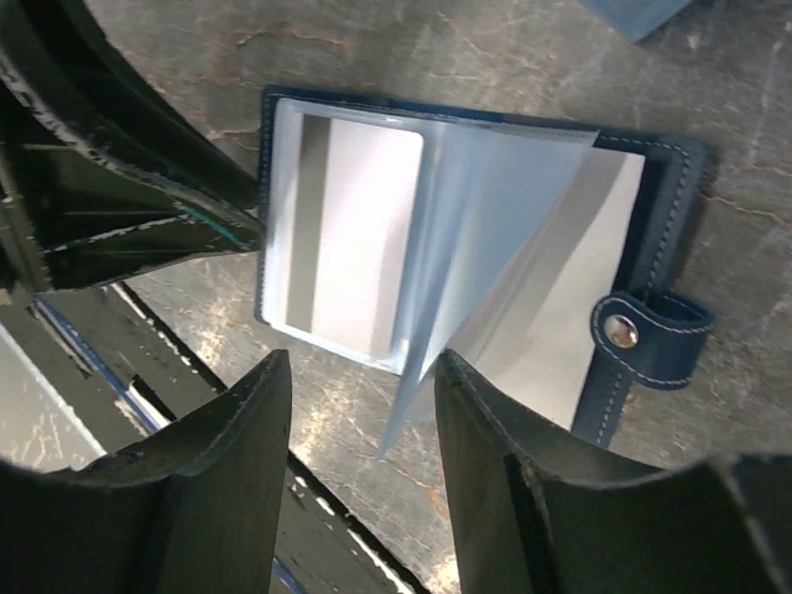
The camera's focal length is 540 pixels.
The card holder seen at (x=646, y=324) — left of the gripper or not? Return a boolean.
False

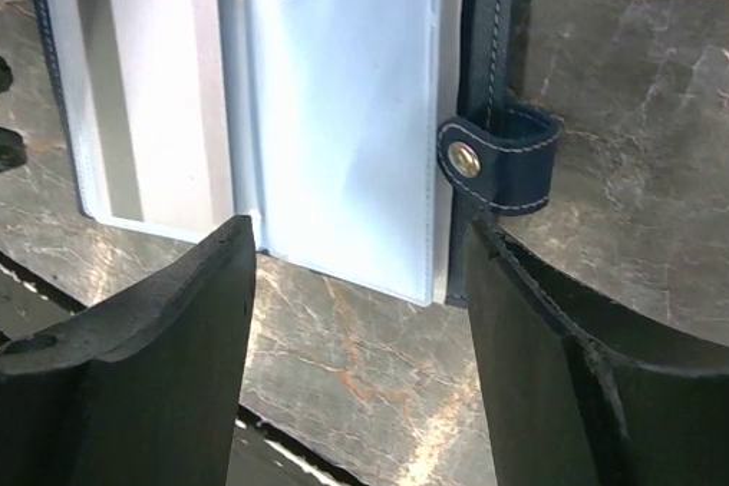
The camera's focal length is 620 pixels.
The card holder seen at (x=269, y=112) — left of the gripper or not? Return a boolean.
True

